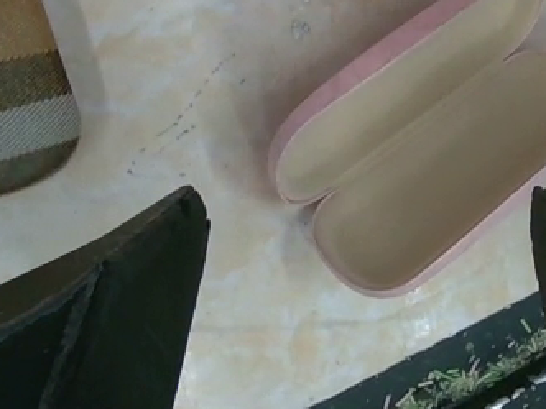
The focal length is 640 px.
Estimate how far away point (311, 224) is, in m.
0.287
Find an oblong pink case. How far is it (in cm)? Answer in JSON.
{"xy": [443, 122], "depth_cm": 31.9}
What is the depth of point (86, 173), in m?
0.260
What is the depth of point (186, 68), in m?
0.277
